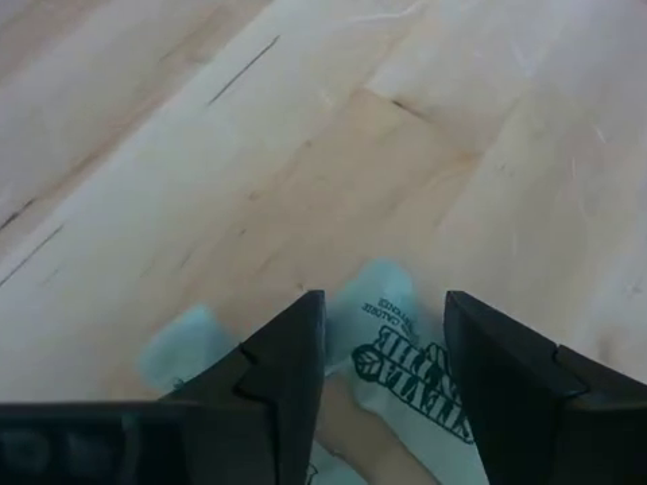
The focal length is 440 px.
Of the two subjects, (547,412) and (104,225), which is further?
(104,225)

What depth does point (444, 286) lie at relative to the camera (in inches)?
4.43

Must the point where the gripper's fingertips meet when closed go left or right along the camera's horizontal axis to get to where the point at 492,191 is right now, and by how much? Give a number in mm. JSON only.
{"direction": "right", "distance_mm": 30}

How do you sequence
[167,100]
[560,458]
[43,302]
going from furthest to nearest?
[167,100]
[43,302]
[560,458]

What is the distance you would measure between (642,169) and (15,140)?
0.183m

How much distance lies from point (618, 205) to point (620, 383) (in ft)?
0.258

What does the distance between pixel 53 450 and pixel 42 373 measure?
8.4cm

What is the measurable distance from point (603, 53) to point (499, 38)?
0.116ft

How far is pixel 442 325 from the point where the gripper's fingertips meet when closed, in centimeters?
1.2

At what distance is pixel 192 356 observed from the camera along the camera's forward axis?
107mm

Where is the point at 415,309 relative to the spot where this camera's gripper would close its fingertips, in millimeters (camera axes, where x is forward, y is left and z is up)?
(2, -6, 1)

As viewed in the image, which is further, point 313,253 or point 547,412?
point 313,253

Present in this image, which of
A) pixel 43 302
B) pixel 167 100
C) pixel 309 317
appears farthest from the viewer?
pixel 167 100

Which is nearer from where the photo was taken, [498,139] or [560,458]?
[560,458]

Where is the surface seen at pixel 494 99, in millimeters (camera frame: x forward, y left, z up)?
(134, -53, 45)

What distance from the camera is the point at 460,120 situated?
13.1 cm

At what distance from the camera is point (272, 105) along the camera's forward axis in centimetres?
13.4

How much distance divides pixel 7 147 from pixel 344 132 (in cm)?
9.6

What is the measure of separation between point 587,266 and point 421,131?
0.060 metres

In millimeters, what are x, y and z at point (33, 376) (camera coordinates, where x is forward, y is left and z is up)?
(108, 68, -32)

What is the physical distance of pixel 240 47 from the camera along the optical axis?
0.142m

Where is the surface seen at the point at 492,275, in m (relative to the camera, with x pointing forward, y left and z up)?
(0.113, -0.045, -0.009)

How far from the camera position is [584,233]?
11.7cm

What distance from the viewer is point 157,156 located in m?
0.128

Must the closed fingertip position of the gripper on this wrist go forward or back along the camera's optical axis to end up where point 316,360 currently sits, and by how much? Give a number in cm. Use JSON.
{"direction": "back", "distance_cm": 1.9}

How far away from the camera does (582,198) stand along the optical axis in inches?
4.75

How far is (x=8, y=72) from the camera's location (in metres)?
0.140
